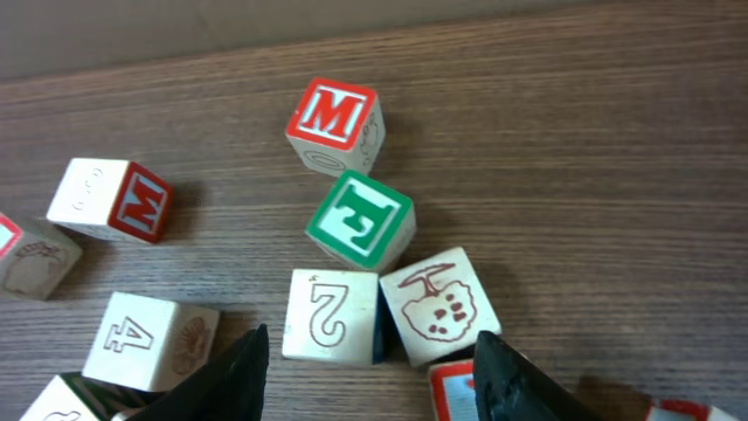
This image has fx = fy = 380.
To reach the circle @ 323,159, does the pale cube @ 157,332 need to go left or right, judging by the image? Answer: Right
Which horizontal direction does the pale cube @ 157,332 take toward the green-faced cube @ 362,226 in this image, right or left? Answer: Right
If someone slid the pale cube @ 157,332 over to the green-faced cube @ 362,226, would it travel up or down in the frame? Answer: Up
